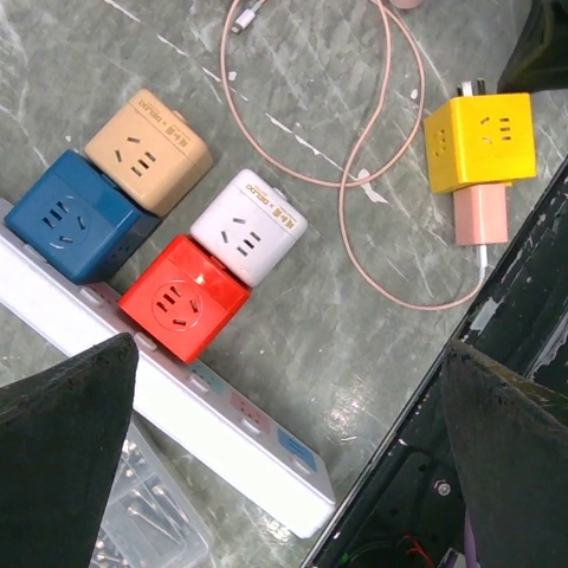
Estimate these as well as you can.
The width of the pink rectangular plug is four centimetres.
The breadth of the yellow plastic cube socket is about seven centimetres.
